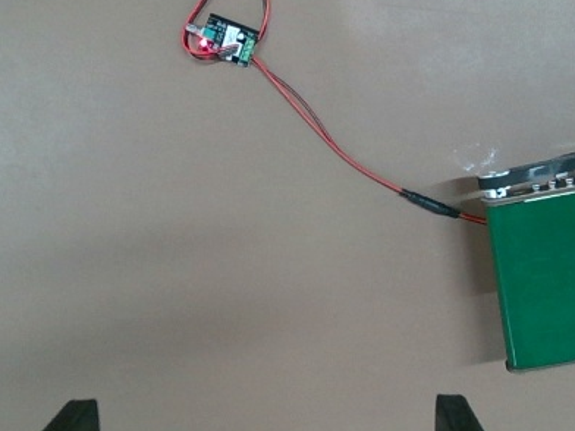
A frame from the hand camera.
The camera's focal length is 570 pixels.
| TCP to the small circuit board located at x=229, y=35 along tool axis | 15 inches. |
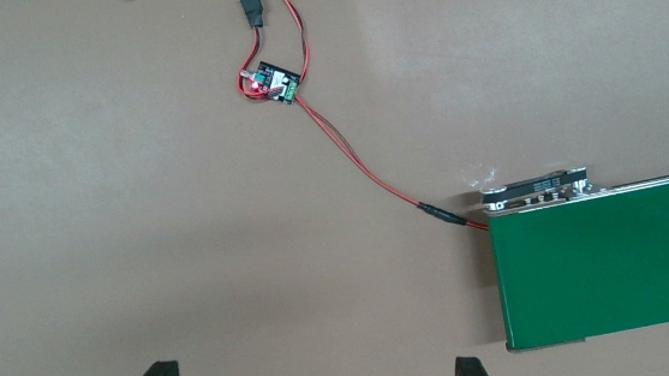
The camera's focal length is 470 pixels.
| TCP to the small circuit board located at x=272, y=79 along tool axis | 15 inches. |
